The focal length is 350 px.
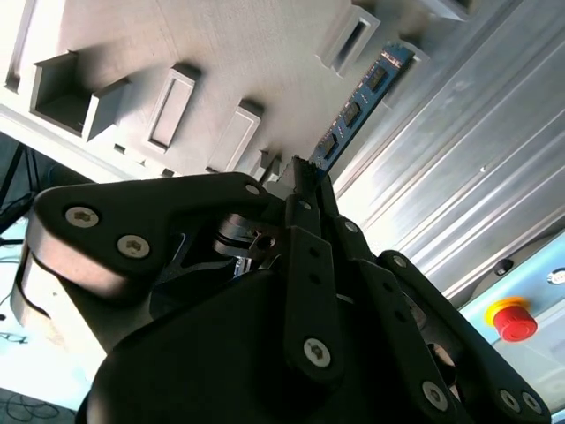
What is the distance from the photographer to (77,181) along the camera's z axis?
1173 mm

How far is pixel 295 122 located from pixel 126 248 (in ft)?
0.608

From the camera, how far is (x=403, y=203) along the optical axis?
28.1cm

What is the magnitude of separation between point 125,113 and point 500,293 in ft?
1.044

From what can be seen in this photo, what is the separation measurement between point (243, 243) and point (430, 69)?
184 mm

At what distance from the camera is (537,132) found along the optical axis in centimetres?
24.7

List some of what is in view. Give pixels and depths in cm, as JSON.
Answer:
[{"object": "long blue-green circuit-board stick", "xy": [357, 105], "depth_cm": 15.0}]

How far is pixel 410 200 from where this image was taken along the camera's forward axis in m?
0.279

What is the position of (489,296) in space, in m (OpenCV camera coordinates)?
(0.171, 0.072, 0.285)

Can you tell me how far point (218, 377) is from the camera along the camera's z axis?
61 millimetres

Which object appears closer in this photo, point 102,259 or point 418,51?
point 102,259

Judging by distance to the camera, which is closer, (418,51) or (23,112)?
(418,51)

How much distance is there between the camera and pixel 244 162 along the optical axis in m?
0.257

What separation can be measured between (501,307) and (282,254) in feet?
0.878

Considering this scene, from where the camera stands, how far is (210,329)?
0.225 ft

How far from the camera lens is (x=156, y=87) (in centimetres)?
23.0

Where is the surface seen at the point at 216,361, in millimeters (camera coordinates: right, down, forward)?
(-12, 28, 63)

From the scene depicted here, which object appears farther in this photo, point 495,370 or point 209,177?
point 209,177
